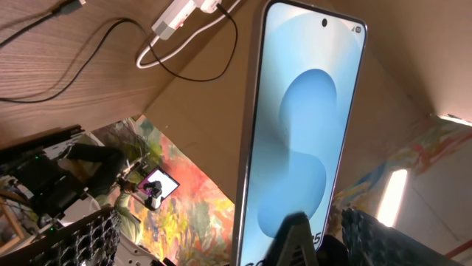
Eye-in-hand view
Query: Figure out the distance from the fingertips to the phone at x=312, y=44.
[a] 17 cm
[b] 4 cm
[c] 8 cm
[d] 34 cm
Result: [c]
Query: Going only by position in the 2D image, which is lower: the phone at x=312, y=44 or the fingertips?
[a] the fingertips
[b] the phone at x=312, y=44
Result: [a]
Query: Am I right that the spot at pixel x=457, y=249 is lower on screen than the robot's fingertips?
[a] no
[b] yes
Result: [b]
